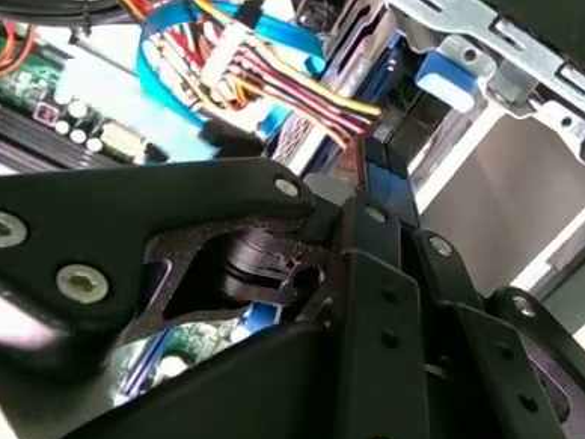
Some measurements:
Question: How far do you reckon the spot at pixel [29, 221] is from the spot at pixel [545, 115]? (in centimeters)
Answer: 14.3cm

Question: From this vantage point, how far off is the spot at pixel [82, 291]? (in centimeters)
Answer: Roughly 7.2cm.

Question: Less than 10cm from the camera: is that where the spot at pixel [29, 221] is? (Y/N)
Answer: Y

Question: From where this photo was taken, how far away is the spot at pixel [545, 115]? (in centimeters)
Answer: That's 16.7cm.

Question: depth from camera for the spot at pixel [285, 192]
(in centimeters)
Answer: Close to 11.7cm.

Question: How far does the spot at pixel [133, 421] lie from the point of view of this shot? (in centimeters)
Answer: 6.5cm, roughly.

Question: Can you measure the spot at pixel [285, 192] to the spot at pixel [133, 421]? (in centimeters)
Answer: About 6.0cm apart.

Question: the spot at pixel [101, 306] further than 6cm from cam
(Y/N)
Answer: Y

